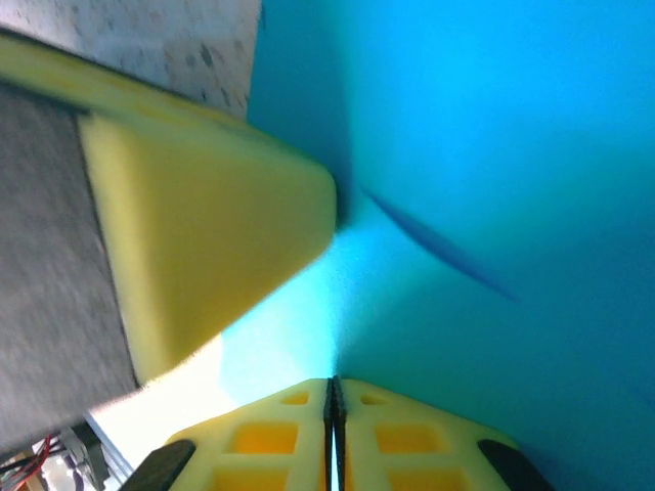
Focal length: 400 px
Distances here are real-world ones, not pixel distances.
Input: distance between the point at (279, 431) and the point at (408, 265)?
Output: 3.7 centimetres
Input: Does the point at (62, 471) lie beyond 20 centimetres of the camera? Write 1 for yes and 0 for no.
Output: 1
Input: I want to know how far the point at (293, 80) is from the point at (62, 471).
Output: 47.2 centimetres
